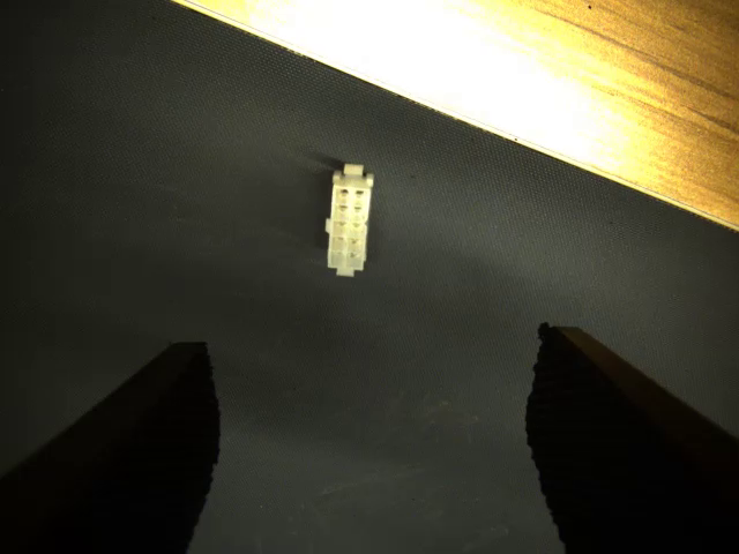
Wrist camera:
I want to know how far the surface at 671,223 is from the camera. [meters] 0.190
Can you measure the black mat at 139,173 to the white terminal at 350,219, in meters? 0.056
Which is further into the scene, the white terminal at 350,219 or the surface at 300,525? surface at 300,525
What's the range from the camera to the black mat at 139,173, in meters? 0.182
Please verify whether the lens is less than 0.3m from the surface at 132,117. yes
Tell me the distance from the camera to the surface at 137,23. [meters] 0.173
What depth would a depth sensor at the camera report for the surface at 129,52, in meters? 0.174
